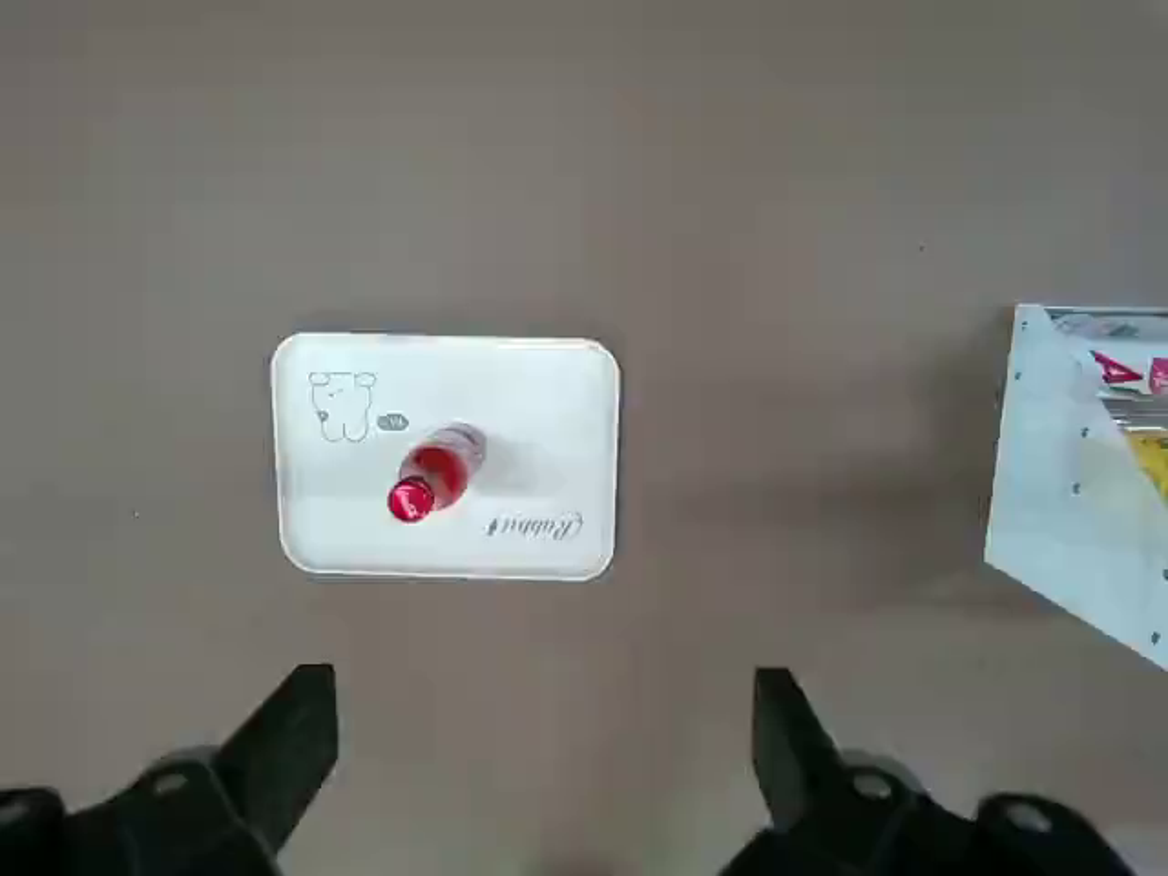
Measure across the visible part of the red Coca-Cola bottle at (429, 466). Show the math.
Physical size ≈ 4.8 cm
Endpoints: (413, 449), (459, 496)
Size in pixels = sqrt((459 - 413)^2 + (496 - 449)^2) = 66 px
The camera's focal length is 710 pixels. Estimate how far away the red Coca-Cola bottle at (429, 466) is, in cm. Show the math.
Depth = focal length * physical size / size in pixels = 710 * 4.8 / 66 = 51.6 cm
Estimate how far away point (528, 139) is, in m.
0.594
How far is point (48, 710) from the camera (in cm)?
69.4
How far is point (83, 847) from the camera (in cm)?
9.3
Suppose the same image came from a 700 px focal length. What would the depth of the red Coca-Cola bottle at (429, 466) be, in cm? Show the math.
Depth = focal length * physical size / size in pixels = 700 * 4.8 / 66 = 50.9 cm
